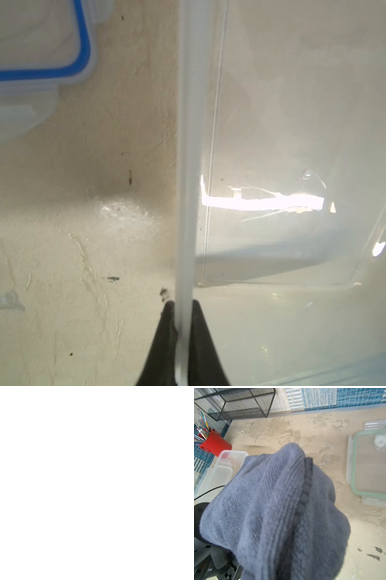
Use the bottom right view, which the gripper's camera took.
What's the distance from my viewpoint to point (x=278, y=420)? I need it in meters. 0.513
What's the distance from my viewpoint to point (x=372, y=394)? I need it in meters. 0.372
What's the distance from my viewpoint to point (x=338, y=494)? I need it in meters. 0.320
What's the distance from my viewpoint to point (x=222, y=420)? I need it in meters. 0.520
